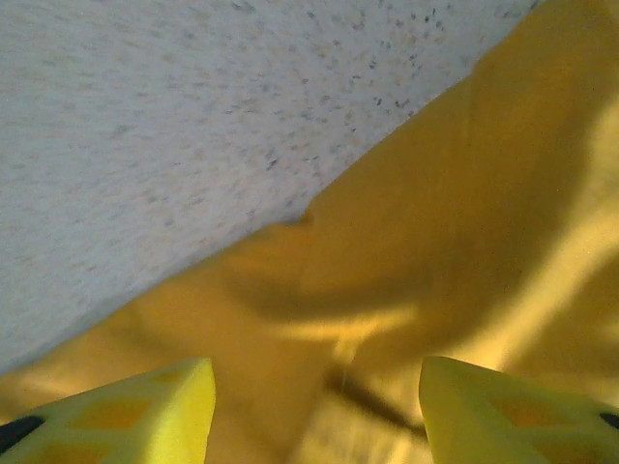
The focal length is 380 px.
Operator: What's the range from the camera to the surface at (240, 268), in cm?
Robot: 18.3 cm
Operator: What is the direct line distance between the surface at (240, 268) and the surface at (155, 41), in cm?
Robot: 12.6 cm
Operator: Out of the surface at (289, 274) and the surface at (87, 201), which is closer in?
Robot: The surface at (289, 274)
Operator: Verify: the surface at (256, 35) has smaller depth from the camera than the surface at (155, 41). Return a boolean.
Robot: True
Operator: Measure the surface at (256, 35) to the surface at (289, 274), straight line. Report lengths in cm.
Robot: 10.8 cm
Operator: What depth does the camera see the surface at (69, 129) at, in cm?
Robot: 23.4 cm
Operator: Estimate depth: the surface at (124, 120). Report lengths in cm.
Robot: 21.2 cm
